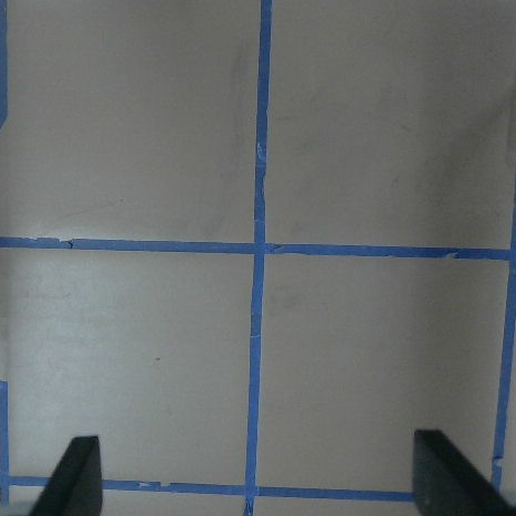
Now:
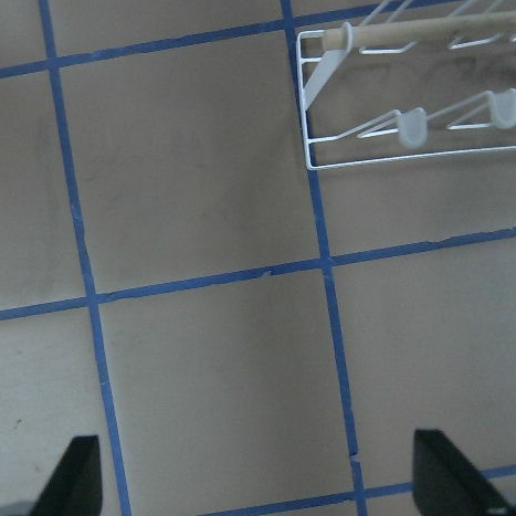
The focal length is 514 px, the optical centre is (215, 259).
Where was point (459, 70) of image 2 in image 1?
out of view
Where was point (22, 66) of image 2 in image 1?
out of view
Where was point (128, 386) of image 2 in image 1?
[279, 344]
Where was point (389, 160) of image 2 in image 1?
out of view
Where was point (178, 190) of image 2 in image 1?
[375, 148]
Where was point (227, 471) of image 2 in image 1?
[362, 450]
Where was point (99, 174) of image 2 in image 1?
[295, 115]
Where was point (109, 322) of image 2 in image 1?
[273, 274]
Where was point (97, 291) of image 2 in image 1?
[267, 239]
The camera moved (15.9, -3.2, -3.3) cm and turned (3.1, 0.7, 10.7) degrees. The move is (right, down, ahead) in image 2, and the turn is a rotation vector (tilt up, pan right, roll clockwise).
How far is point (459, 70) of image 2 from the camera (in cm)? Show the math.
Same point in image 1: out of view, so can't triangulate
Depth ≈ 50.7 cm
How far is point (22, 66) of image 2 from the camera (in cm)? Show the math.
Same point in image 1: out of view, so can't triangulate
Depth ≈ 51.2 cm
